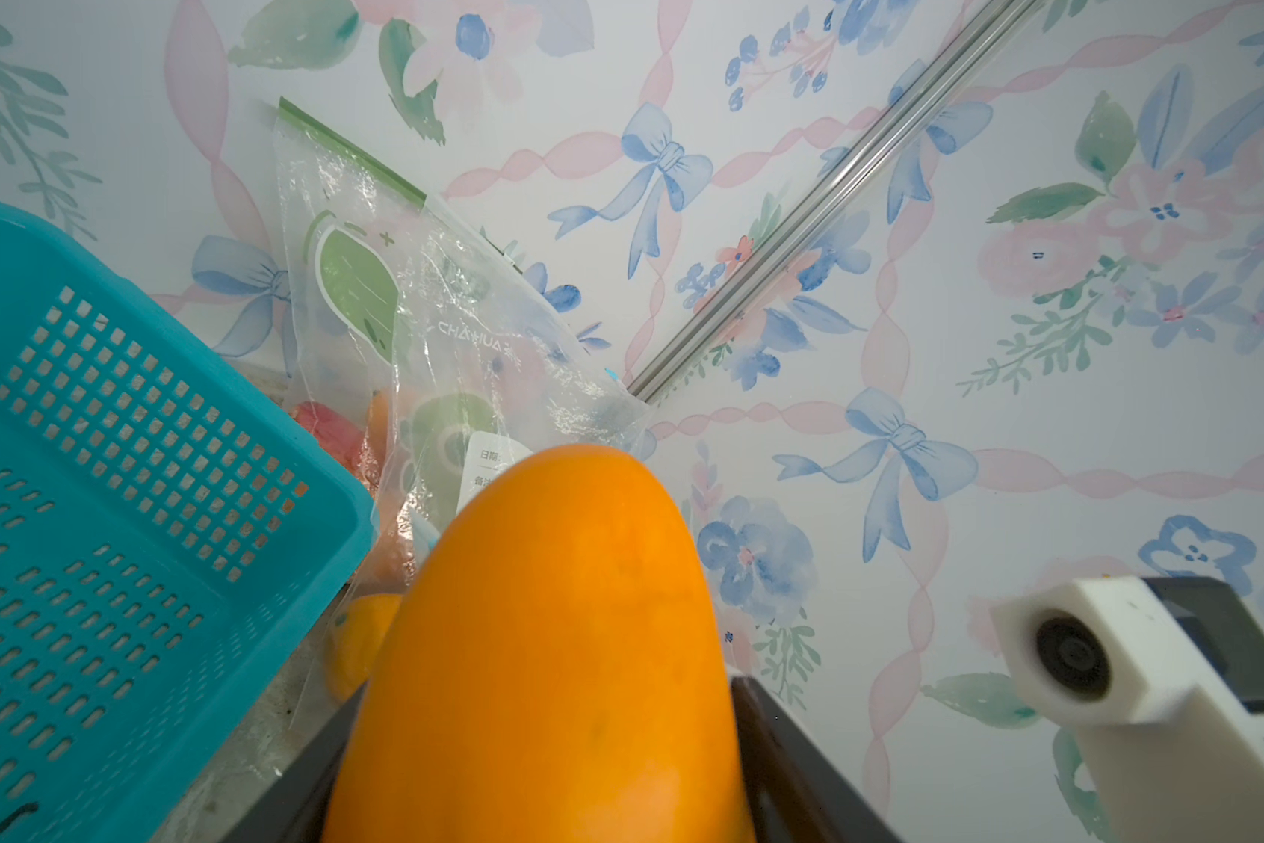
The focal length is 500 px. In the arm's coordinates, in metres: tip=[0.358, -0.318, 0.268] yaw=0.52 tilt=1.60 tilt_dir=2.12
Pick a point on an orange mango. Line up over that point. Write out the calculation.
Orange mango: pixel (541, 640)
Spot straight below the gripper: (564, 696)
Error right in the image ≈ -0.023 m
Error up in the image ≈ -0.017 m, ignoring height (the point only appears above the landing spot because of the viewpoint)
Image right, in the arm's axes = (cos(yaw), sin(yaw)) = (cos(0.52), sin(0.52)) = (0.868, 0.497)
Image up, in the arm's axes = (-sin(yaw), cos(yaw)) = (-0.497, 0.868)
Move = error right × image right + error up × image up = -0.023 × (0.868, 0.497) + (-0.017) × (-0.497, 0.868) = (-0.012, -0.026) m
Target = tip + move = (0.358, -0.318) + (-0.012, -0.026) = (0.346, -0.344) m
Length of the move = √((-0.012)² + (-0.026)²) = 0.029 m
Already lined up (within 0.02 m)? 0.029 ≥ 0.02, so no
